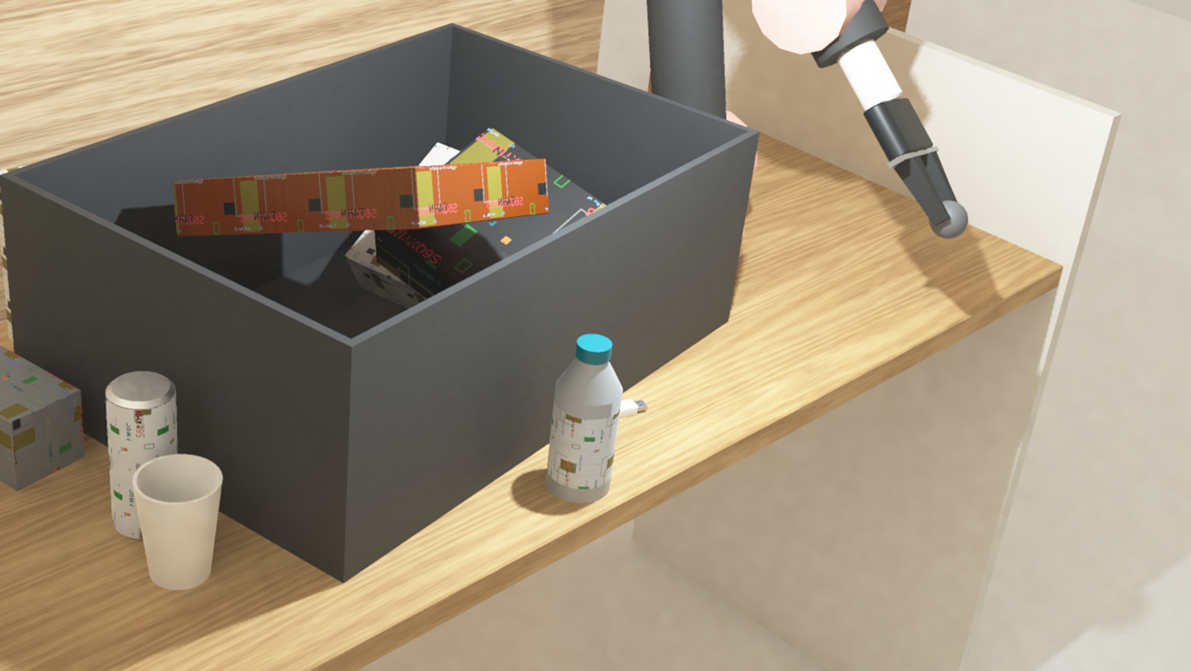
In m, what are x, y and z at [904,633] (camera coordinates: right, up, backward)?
(0.437, -0.421, -2.316)

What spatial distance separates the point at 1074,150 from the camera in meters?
1.905

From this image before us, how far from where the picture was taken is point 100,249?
4.392ft

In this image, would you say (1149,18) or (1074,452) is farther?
(1149,18)

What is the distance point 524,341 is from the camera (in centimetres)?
140.8

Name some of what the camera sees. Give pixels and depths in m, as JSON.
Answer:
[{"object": "cup", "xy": [178, 524], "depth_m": 1.242}, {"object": "can", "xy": [137, 438], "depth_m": 1.276}]

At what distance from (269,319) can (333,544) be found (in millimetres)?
190

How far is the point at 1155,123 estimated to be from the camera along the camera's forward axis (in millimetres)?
4611

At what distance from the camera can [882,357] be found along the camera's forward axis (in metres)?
1.722

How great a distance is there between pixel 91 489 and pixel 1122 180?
3394 millimetres

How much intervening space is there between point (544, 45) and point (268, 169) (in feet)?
2.509

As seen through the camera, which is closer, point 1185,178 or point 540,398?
point 540,398

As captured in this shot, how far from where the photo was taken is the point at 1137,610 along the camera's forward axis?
265.1 cm

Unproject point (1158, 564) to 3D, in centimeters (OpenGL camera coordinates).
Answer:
(95.2, -38.6, -277.0)

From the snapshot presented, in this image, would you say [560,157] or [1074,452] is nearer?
[560,157]

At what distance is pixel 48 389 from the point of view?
4.531 ft

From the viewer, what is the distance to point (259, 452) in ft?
4.305

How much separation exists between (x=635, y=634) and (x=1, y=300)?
1.080 meters
